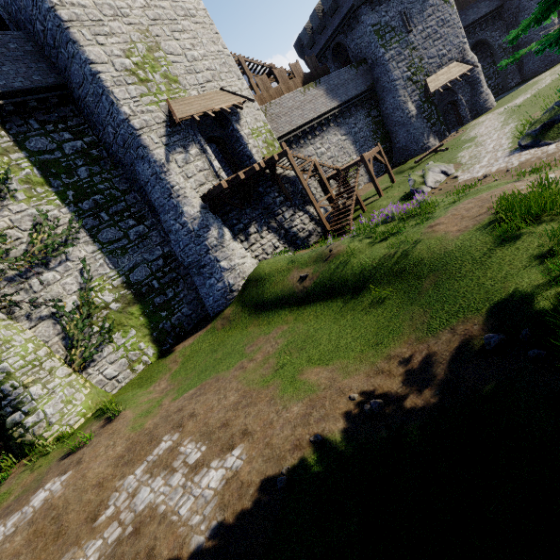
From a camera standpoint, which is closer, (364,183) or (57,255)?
(57,255)

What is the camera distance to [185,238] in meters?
15.6

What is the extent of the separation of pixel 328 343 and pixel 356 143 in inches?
1009

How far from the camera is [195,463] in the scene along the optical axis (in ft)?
23.5

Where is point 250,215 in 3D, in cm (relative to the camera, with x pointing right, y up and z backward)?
(-186, 398, -1886)

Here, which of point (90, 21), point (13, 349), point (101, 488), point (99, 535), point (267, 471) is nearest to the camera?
point (267, 471)

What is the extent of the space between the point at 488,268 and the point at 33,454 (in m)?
16.1

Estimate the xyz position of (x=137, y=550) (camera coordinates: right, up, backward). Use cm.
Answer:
(-280, -530, -572)

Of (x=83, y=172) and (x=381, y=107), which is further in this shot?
(x=381, y=107)

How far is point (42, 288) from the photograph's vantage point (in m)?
13.3

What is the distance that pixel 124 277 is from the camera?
51.4ft

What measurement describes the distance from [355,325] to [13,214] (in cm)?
1516

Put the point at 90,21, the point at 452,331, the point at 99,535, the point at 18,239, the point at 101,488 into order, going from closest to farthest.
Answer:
1. the point at 452,331
2. the point at 99,535
3. the point at 101,488
4. the point at 18,239
5. the point at 90,21

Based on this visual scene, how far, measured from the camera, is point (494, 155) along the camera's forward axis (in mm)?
17305

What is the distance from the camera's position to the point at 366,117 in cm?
3011

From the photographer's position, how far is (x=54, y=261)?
13749mm

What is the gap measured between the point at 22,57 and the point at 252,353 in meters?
17.3

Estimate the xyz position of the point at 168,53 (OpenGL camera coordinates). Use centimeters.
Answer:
(-609, 1229, -1663)

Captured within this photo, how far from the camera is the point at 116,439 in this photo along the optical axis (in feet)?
31.8

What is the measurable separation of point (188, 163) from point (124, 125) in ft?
10.6

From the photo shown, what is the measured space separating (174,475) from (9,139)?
52.6ft

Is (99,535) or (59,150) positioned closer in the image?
(99,535)

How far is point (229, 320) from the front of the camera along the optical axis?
1529cm
